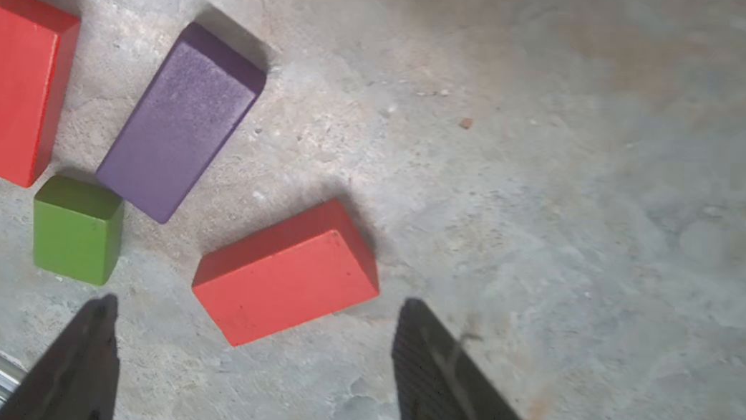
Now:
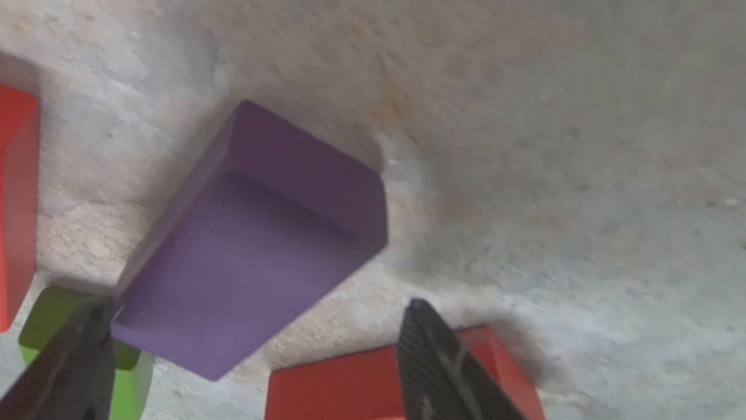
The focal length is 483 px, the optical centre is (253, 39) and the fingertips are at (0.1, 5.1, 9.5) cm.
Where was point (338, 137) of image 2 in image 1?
[243, 48]
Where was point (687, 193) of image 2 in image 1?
[423, 86]
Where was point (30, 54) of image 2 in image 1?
out of view
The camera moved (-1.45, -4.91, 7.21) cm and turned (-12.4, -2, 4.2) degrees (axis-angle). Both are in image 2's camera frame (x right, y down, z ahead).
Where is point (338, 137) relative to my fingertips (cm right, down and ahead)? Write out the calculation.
Match in image 1: (243, 48)
Lens distortion: small
Corrected for the turn = (243, 48) rotated by (12.4, 2, -4.2) degrees = (257, -58)
Disparity in y = -58 - 137 = -195 px
Pixels from centre = -58 - 39 = -97 px
Depth = (focal length × move down - pixels from centre × move ahead) / disparity = (483 × (-4.91) - (-97) × 7.21) / (-195) = (-2371.53 - (-699.37)) / (-195) = -1672.16 / (-195) = 8.6 cm
Right of the camera = (x - centre x) × depth / focal length = (338 - 253) × 8.6 / 483 = 1.5 cm
Down from the camera = (y - centre y) × depth / focal length = (137 - 39) × 8.6 / 483 = 1.7 cm
From the fingertips = (right, down, depth) - fingertips = (1.5, 1.7, 8.6) - (0.1, 5.1, 9.5) = (1.4, -3.4, -0.9) cm
Between the fingers? no
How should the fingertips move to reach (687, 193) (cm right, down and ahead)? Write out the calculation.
Match in image 1: (423, 86)
Lens distortion: small
Corrected for the turn = (423, 86) rotated by (12.4, 2, -4.2) degrees = (442, -32)
Disparity in x = 442 - 687 = -245 px
Pixels from centre = 442 - 253 = 189 px
Depth = (focal length × move right - pixels from centre × move ahead) / disparity = (483 × (-1.45) - 189 × 7.21) / (-245) = (-700.35 - 1362.69) / (-245) = -2063.04 / (-245) = 8.4 cm
Right of the camera ≈ 7.6 cm
Down from the camera ≈ 2.5 cm
From the fingertips = (right, down, depth) - fingertips = (7.6, 2.5, 8.4) - (0.1, 5.1, 9.5) = (7.5, -2.6, -1.1) cm
Between the fingers? no
